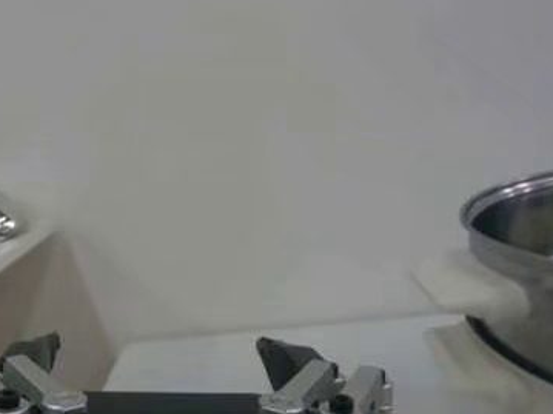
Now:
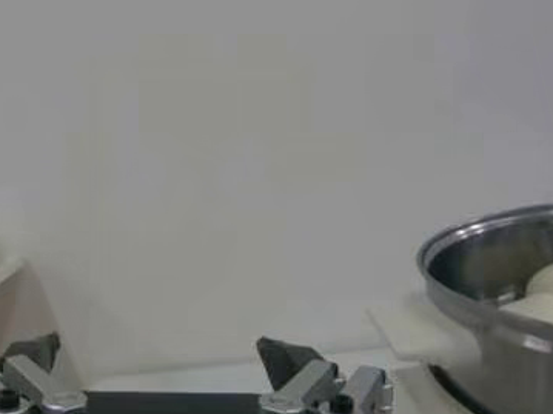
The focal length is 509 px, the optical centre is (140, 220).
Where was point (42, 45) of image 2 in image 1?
[72, 9]
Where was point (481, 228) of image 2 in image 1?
[529, 187]
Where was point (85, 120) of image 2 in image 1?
[115, 85]
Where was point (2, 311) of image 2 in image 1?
[33, 277]
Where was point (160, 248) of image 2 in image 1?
[190, 214]
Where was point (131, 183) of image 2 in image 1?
[161, 149]
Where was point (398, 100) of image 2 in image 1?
[438, 61]
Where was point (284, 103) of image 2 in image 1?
[318, 65]
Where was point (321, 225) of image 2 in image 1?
[354, 190]
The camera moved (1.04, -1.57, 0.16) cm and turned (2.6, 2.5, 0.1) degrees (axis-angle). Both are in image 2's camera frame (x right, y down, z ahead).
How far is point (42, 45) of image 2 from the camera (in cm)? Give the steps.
In image 1: (72, 9)
Lens distortion: small
With the camera's turn undone = (72, 9) rotated by (-2.6, -2.5, -0.1) degrees = (50, 34)
Parallax in y = 34 - 45 = -11 px
Pixels from centre = 34 - 220 = -186 px
Depth = (focal length * move down - pixels from centre * move ahead) / parallax = (509 * (-1.57) - (-186) * 0.16) / (-11) = (-799.13 - (-29.76)) / (-11) = -769.37 / (-11) = 69.9 cm
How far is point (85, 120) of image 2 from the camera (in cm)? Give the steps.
In image 1: (115, 85)
Lens distortion: small
With the camera's turn undone = (115, 85) rotated by (-2.6, -2.5, -0.1) degrees = (93, 109)
Parallax in y = 109 - 120 = -11 px
Pixels from centre = 109 - 220 = -111 px
Depth = (focal length * move down - pixels from centre * move ahead) / parallax = (509 * (-1.57) - (-111) * 0.16) / (-11) = (-799.13 - (-17.76)) / (-11) = -781.37 / (-11) = 71.0 cm
